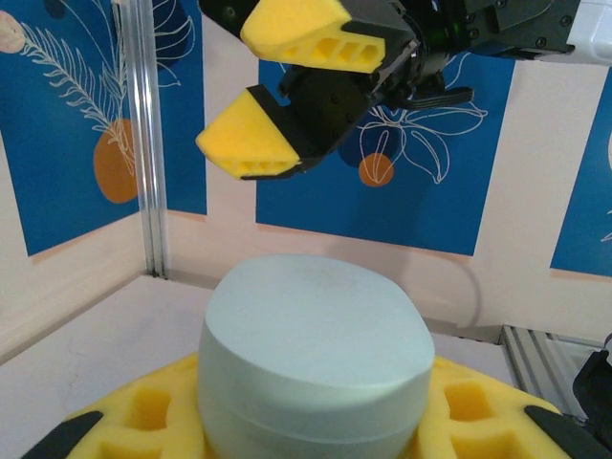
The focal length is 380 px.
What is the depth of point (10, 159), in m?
0.517
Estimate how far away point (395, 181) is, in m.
0.664
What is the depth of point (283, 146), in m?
0.233
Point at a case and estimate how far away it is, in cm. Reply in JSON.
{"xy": [316, 335], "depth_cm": 6.2}
